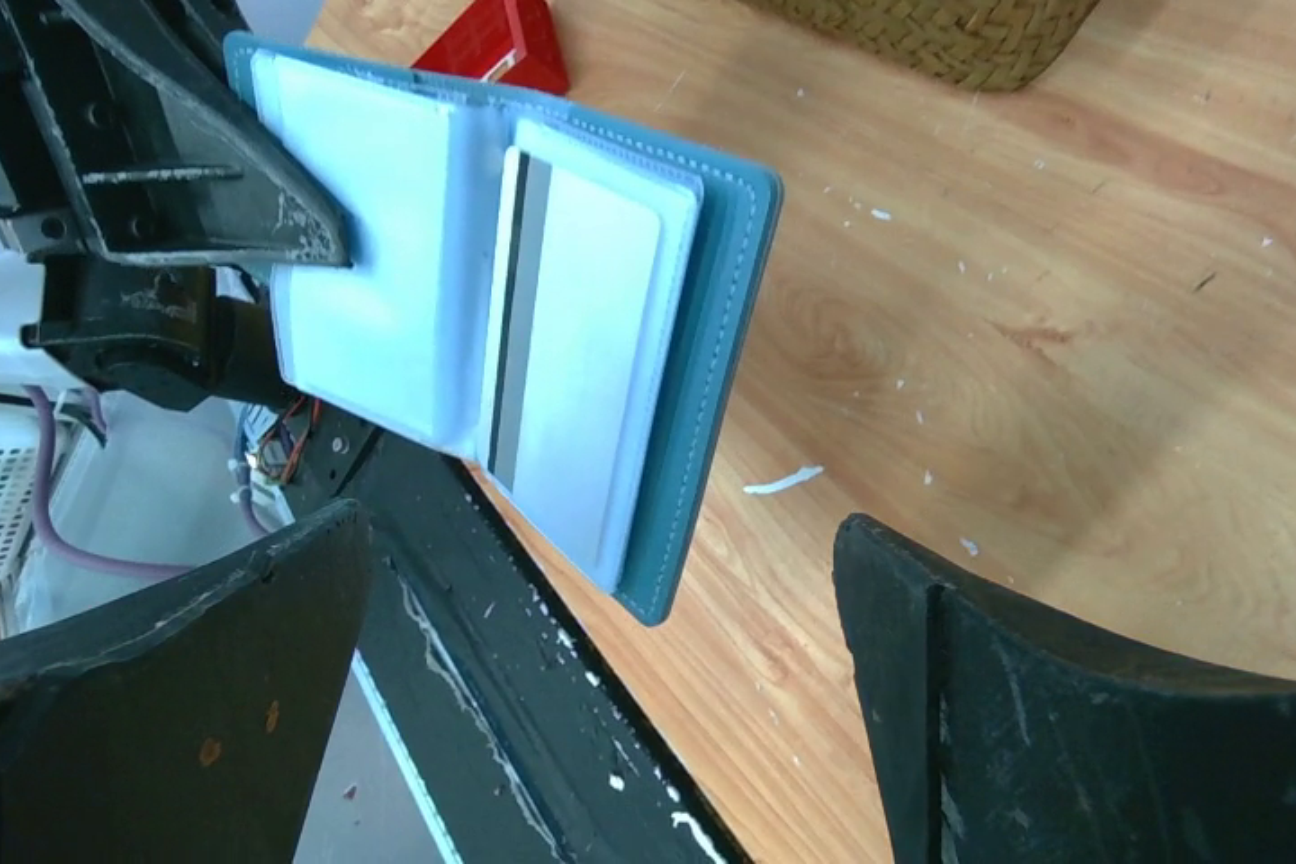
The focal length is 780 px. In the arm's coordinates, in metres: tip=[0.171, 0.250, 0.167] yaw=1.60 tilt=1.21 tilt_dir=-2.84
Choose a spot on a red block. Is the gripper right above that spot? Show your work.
Red block: at (497, 45)
Spot straight below the gripper: (667, 531)
Gap right in the image ≈ -0.173 m
Gap up in the image ≈ 0.280 m
Image right, in the arm's axes = (cos(yaw), sin(yaw)) = (cos(1.60), sin(1.60)) = (-0.029, 1.000)
Image up, in the arm's axes = (-sin(yaw), cos(yaw)) = (-1.000, -0.029)
Move = gap right × image right + gap up × image up = -0.173 × (-0.029, 1.000) + 0.280 × (-1.000, -0.029) = (-0.275, -0.181) m
Goal = tip + move = (0.171, 0.250) + (-0.275, -0.181) = (-0.104, 0.069) m
Length of the move = √((-0.275)² + (-0.181)²) = 0.329 m
Lined up (within 0.02 m)? 0.329 ≥ 0.02, so no
